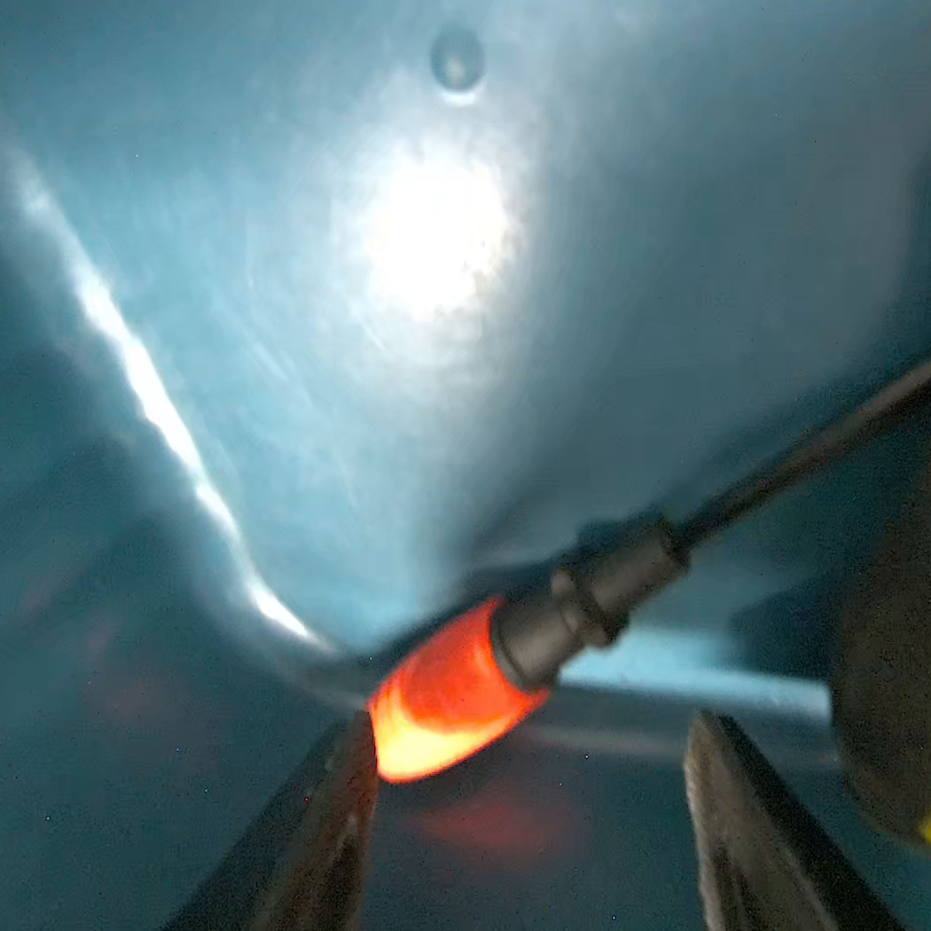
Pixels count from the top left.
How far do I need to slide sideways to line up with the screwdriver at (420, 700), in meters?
That's 0.023 m to the left.
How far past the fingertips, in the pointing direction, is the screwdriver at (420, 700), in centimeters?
That'd be 1.5 cm.
